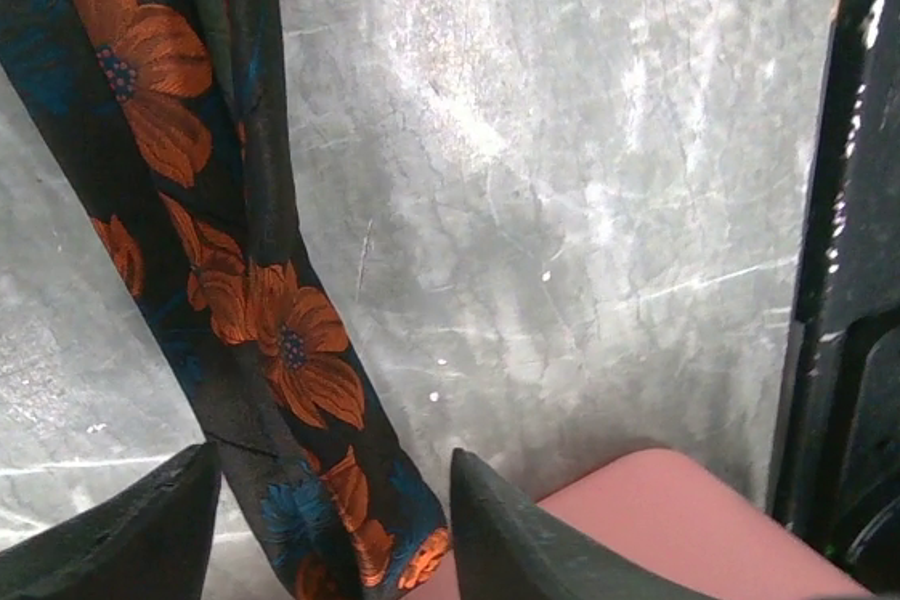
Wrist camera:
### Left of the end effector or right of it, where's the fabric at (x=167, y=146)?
left

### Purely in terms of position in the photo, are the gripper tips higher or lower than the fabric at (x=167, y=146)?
lower

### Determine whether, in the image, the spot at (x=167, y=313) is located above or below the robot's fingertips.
above

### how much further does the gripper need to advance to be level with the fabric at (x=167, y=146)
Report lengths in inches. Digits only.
1.6

